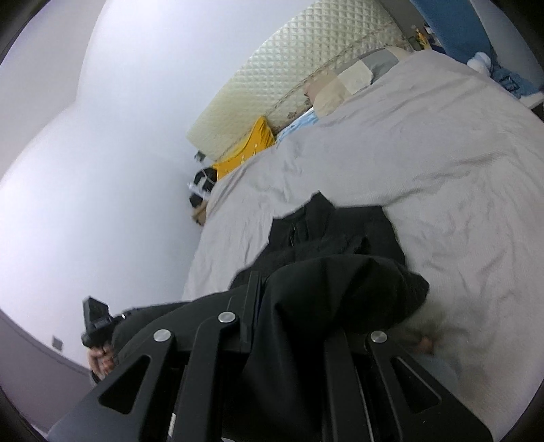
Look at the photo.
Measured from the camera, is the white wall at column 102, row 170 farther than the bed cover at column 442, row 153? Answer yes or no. Yes.
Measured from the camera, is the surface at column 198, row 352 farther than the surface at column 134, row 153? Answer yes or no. No.
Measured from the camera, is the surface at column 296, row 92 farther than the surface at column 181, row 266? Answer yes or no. No.
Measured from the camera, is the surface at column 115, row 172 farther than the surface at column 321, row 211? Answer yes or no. Yes.
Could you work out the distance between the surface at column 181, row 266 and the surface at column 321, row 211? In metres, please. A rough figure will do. 1.5
